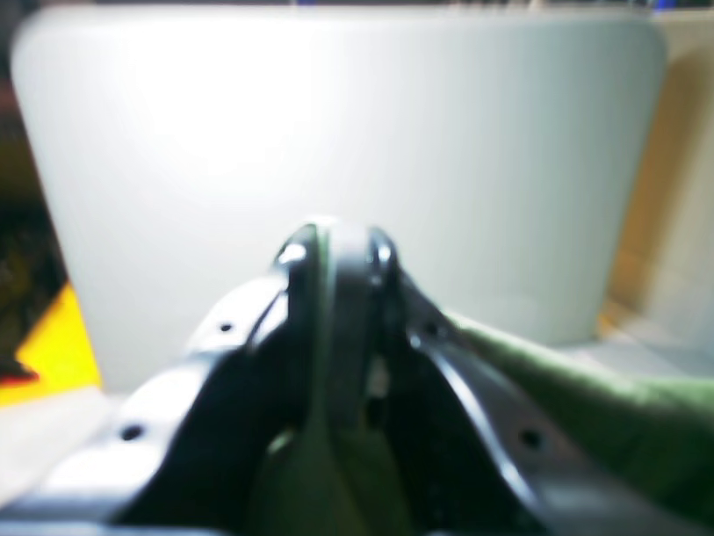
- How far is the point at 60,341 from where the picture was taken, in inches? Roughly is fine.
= 30
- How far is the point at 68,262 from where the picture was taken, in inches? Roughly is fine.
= 22
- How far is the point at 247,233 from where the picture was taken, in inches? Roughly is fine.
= 23
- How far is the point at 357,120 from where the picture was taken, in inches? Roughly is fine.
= 21
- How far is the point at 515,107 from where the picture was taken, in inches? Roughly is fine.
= 22
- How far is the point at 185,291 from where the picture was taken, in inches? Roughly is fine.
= 23
